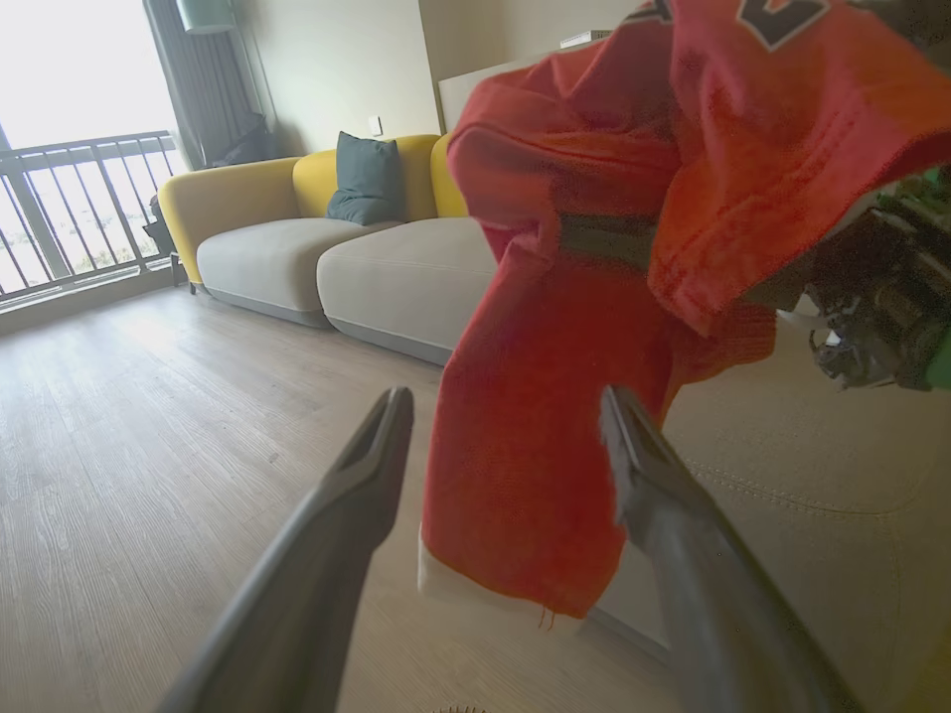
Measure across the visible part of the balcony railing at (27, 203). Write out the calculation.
Physical size ≈ 73.3 cm
Opposite edges: (20, 150), (41, 291)
Size in the image = √((41 − 20)² + (291 − 150)²) = 143 px
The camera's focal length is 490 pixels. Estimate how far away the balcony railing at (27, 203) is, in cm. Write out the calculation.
Depth = focal length × physical size ÷ size in the image = 490 × 73.3 ÷ 143 = 251.2 cm
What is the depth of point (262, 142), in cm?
294.2
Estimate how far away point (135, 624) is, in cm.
74.3
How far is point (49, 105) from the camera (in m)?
2.412
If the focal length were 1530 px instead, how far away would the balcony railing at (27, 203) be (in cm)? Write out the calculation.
Depth = focal length × physical size ÷ size in the image = 1530 × 73.3 ÷ 143 = 784.3 cm
